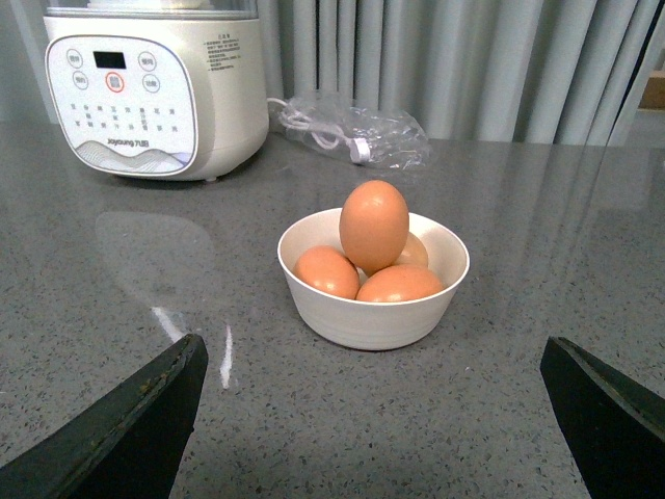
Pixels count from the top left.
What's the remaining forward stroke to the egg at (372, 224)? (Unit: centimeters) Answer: The egg at (372, 224) is 14.0 centimeters ahead.
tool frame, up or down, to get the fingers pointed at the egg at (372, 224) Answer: The gripper should go down.
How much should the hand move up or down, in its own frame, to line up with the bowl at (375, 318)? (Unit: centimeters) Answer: Go 7.1 centimeters down.
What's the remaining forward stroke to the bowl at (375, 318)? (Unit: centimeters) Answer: The bowl at (375, 318) is 10.0 centimeters ahead.
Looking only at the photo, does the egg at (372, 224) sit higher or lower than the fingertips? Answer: In the photo, the egg at (372, 224) appears higher than the fingertips.
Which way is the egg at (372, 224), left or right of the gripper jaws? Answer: Right, judging by the image.
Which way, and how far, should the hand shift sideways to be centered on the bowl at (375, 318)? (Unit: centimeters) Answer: My estimate is 1.4 centimeters right.
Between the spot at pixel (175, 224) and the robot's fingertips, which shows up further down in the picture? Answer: In the picture, the robot's fingertips appear further down.
